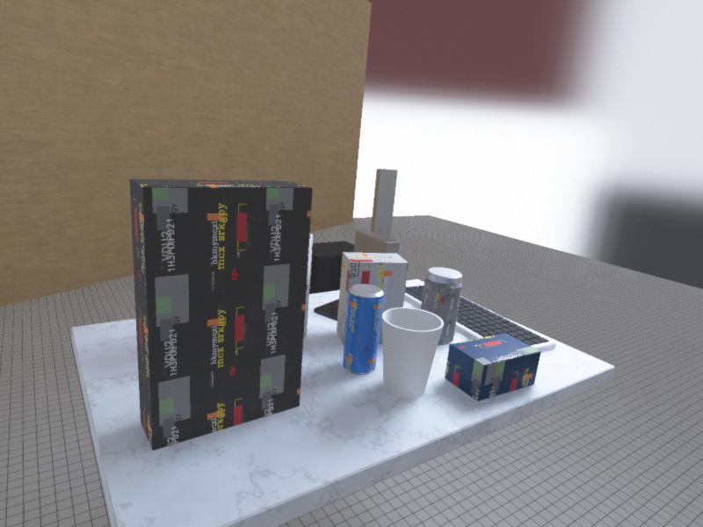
**Question:** Measure the jar at column 443, row 299 to the spot at column 546, row 464, straight line.
**Answer:** Straight line: 1.203 m.

**Question:** In the actual world, the cup at column 409, row 350 is how far from the spot at column 297, row 509?
**Answer:** roughly 0.247 m

**Question:** Please determine whether the spot at column 546, row 464 is closer to the camera than the box at column 218, row 301. (Y/N)
**Answer:** N

**Question:** how far is the spot at column 282, row 411 from the box at column 218, row 301 in real life
**Answer:** Straight line: 0.189 m.

**Question:** How far into the scene is the spot at column 481, row 399, counting from the camera?
**Answer:** Maybe 0.679 m.

**Question:** How long would a straight line from the spot at column 604, row 457 to the spot at column 307, row 294 be?
**Answer:** The distance is about 1.532 m.

